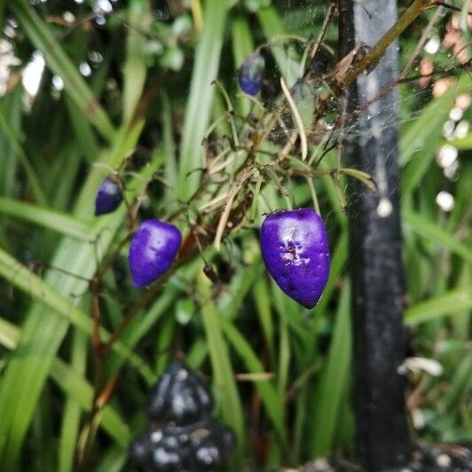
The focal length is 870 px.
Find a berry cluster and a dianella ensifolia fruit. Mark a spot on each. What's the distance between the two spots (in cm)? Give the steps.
Berry cluster: pixel (278, 232), depth ≈ 14.0 cm
Dianella ensifolia fruit: pixel (297, 254), depth ≈ 14.0 cm
Offset in the image plane ≈ 0.5 cm
Depth offset = 14.0 - 14.0 = 0.0 cm
Straight-line distance = √(offset in the image plane² + depth offset²) = √(0.5² + 0.0²) = 0.5 cm
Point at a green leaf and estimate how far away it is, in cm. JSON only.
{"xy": [221, 367], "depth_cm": 24.1}
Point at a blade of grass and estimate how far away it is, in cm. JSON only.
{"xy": [71, 419], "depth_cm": 23.5}
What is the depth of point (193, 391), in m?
0.220
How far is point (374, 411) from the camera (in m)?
0.236
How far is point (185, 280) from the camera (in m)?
0.231
